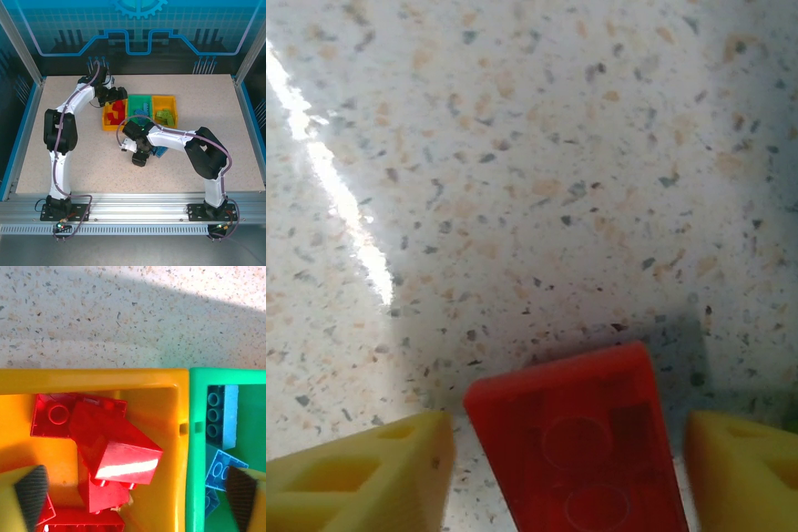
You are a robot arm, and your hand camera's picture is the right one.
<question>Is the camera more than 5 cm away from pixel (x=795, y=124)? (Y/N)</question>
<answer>Y.</answer>
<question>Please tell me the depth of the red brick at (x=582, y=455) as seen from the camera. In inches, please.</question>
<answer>Around 3.1 in.</answer>
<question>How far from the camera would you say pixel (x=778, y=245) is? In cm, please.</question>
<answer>Around 8.5 cm.</answer>
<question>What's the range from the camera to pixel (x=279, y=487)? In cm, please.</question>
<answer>Around 6.3 cm.</answer>
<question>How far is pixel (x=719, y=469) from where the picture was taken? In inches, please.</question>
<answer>Around 2.7 in.</answer>
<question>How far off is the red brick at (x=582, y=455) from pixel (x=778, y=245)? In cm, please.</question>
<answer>Around 5.7 cm.</answer>
